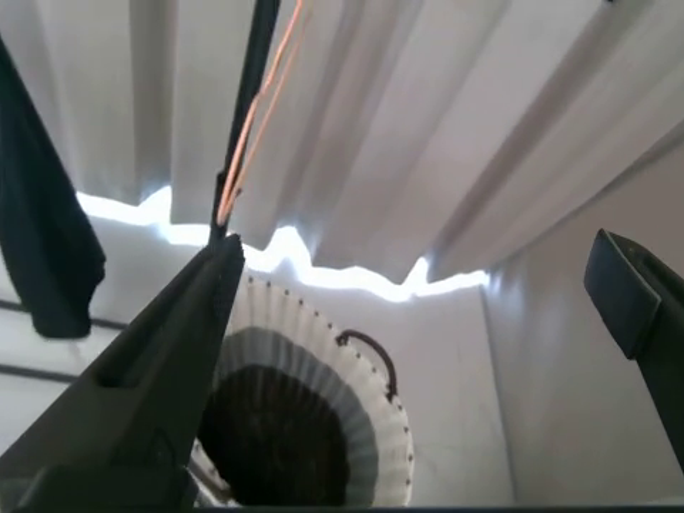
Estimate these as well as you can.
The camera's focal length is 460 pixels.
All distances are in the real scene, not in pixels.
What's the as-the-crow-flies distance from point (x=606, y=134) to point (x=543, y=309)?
About 54.3 cm, straight-line.

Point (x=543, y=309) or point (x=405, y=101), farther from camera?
That's point (x=543, y=309).

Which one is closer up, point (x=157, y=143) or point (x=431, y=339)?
Point (x=157, y=143) sits closer.

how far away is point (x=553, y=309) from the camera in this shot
It's roughly 131.2 cm from the lens.

